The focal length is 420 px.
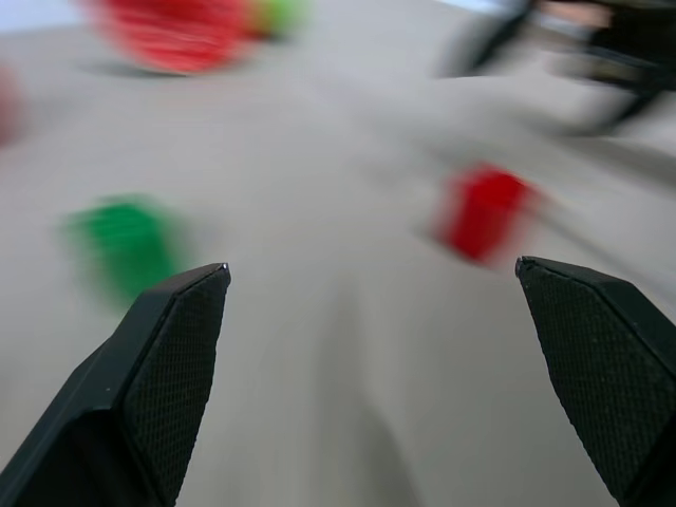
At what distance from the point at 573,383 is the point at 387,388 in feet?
0.294

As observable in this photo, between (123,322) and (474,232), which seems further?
(474,232)

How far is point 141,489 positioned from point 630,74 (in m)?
0.256

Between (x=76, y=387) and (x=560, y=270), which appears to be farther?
(x=560, y=270)

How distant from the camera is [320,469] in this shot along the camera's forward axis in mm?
136

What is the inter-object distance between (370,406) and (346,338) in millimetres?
31

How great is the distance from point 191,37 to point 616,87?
0.348 metres

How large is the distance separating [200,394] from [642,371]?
0.075 meters

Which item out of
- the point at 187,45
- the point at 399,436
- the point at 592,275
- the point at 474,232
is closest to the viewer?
the point at 592,275

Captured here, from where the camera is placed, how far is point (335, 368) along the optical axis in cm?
16.5

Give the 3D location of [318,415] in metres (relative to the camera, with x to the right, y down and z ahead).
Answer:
(-0.007, 0.058, 0.150)

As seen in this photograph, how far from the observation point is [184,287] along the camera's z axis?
0.255 ft

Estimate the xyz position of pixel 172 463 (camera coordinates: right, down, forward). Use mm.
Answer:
(-27, 34, 68)

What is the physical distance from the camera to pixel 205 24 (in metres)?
0.385

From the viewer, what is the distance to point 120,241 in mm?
163

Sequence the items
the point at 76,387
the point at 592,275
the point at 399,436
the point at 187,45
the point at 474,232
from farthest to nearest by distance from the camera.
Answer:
the point at 187,45 > the point at 474,232 > the point at 399,436 > the point at 592,275 > the point at 76,387

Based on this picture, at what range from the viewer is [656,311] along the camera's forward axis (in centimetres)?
6.7

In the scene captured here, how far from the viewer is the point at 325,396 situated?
0.156 m

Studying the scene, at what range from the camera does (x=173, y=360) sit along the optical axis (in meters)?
0.069

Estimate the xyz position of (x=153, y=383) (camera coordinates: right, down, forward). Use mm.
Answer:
(-28, 20, 63)

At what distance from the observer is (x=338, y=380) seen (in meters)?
0.162

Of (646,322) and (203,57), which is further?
(203,57)

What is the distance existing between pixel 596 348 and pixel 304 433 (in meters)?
0.103
